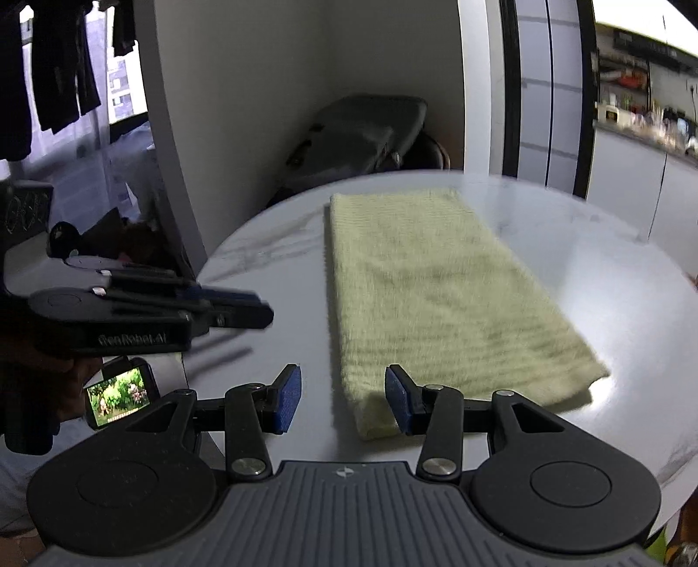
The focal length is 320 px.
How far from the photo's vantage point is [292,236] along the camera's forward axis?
0.36 meters

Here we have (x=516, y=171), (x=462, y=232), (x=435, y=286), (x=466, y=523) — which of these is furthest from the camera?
(x=516, y=171)

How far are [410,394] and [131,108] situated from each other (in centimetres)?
238.3

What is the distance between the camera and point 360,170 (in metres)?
0.79

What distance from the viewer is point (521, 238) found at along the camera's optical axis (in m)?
0.32

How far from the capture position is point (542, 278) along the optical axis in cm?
25.4

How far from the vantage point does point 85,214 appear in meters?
1.55

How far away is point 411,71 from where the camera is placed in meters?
0.79

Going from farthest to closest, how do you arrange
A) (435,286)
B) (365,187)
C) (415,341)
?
(365,187)
(435,286)
(415,341)

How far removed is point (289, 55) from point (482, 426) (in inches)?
42.63

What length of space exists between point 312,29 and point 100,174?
1.65 meters

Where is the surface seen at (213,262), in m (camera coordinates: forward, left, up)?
(0.327, 0.142, 0.035)

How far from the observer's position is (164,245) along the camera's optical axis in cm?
162.2

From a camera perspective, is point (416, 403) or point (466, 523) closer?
point (466, 523)

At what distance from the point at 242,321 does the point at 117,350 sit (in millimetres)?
87

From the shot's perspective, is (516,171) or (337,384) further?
(516,171)

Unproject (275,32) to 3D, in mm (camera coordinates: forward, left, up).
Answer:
(722, 214, 794)

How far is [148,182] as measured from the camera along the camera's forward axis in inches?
59.83

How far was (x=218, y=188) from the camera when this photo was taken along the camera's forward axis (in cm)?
84.9

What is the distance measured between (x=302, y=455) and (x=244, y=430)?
97 millimetres

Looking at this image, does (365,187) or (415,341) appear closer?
(415,341)

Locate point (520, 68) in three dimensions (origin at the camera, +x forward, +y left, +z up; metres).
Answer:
(1.712, -1.306, 1.698)

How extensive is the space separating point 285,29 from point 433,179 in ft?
2.48
